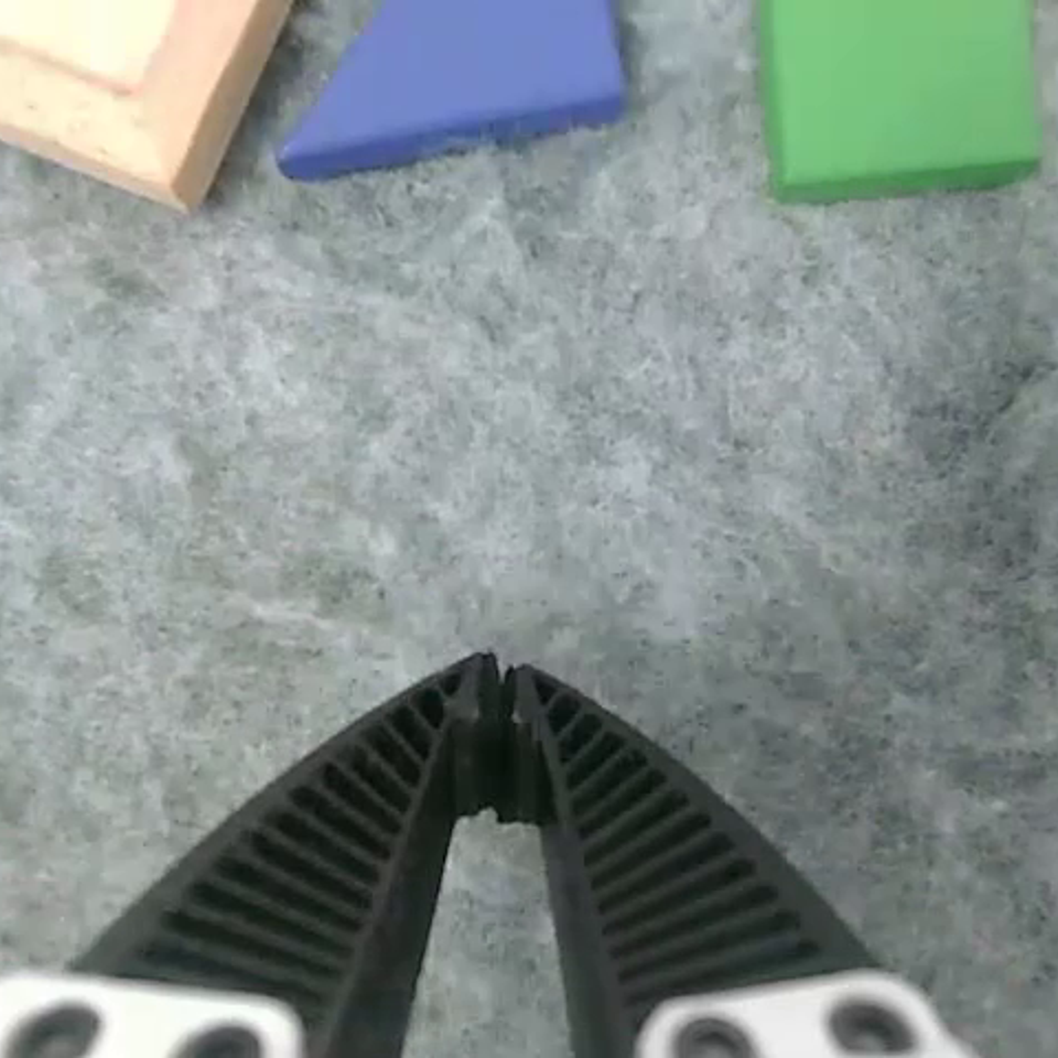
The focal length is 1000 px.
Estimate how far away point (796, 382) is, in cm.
14.1
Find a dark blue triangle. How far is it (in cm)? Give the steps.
Pixel: (466, 80)
Edge pixels: (321, 95), (620, 42)
Size in pixels = √((620 − 321)² + (95 − 42)²) = 304 px
Actual size ≈ 4.1 cm
Depth = focal length × actual size / size in pixels = 1000 × 4.1 / 304 = 13.5 cm
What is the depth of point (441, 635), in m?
0.14
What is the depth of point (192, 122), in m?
0.13
